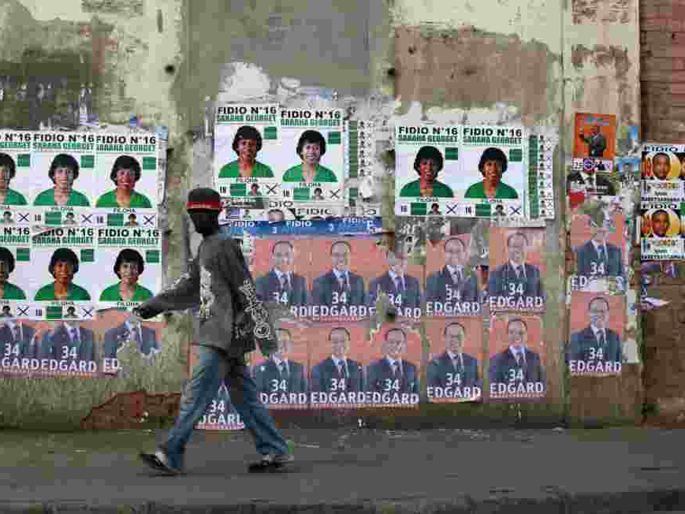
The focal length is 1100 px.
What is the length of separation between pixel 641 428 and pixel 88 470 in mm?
4482

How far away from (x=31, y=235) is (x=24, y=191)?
0.34 metres

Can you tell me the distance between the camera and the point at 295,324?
8693 mm

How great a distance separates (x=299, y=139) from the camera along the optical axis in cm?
872

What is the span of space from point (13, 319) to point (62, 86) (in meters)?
1.84

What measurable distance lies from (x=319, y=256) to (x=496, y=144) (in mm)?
1698

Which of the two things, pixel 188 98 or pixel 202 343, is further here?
pixel 188 98

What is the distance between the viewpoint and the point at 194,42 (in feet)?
28.4

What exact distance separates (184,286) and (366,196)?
2.25 m

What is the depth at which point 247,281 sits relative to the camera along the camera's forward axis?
6.89 meters

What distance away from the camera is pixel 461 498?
6156mm

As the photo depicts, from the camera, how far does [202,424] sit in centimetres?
867

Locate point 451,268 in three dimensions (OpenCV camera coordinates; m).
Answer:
(0.87, 0.09, 8.83)

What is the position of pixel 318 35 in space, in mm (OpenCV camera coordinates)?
(-187, -1756, 8738)

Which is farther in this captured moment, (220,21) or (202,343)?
(220,21)

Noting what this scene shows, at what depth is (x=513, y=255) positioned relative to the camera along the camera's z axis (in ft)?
29.2

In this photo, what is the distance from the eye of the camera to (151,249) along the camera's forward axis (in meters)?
8.61

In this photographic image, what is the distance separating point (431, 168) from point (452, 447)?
88.9 inches

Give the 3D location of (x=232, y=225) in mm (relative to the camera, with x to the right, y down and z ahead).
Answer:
(-858, -250, 8661)

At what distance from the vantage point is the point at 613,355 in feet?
29.4

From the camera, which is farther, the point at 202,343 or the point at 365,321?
the point at 365,321
